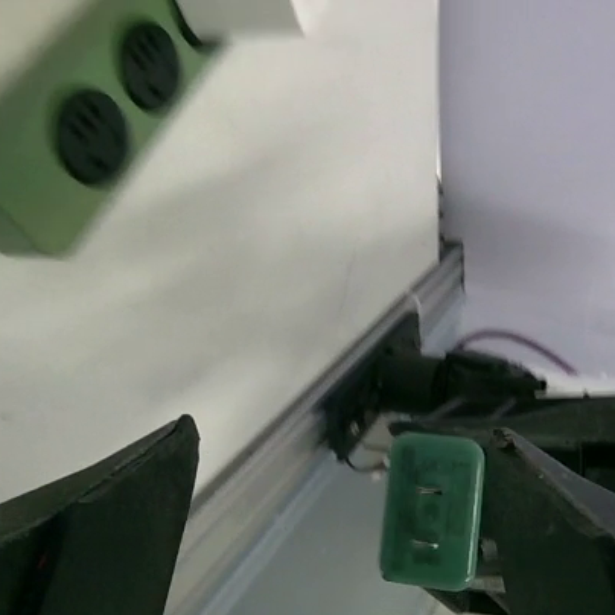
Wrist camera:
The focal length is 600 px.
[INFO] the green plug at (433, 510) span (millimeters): 41
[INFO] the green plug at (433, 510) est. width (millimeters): 26
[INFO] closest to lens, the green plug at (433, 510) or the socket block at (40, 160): green plug
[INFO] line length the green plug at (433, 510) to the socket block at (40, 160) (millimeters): 182
